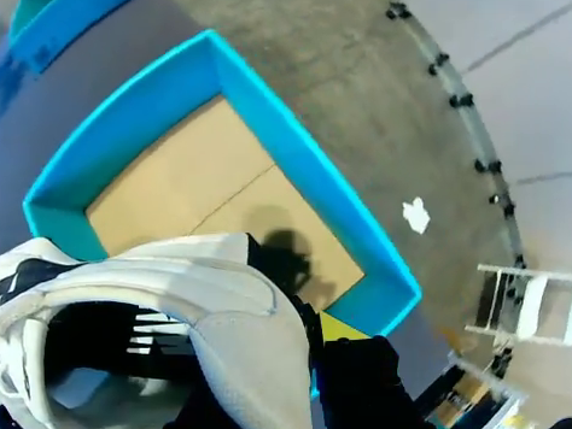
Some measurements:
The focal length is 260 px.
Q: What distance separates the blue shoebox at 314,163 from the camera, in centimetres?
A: That's 24.0 centimetres.
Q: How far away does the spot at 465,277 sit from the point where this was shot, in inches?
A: I'd say 50.4 inches.
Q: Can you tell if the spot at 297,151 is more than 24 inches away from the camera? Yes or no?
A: no
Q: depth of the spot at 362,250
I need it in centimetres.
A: Estimated at 29.3 centimetres.
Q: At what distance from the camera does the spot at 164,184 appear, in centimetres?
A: I'd say 33.4 centimetres.
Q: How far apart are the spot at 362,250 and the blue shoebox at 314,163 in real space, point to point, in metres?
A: Straight line: 0.124 metres.
